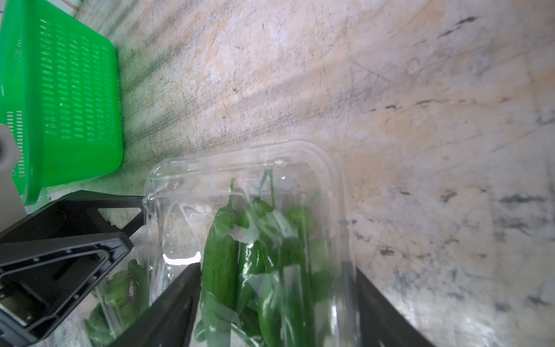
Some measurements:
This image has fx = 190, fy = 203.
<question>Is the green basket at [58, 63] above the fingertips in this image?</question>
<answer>Yes.</answer>
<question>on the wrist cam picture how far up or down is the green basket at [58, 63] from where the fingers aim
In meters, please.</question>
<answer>0.087 meters up.</answer>
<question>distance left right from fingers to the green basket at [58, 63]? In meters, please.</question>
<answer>0.261 meters left.</answer>
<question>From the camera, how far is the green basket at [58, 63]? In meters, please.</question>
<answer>0.236 meters.</answer>
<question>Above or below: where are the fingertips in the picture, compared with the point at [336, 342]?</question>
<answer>Above.</answer>
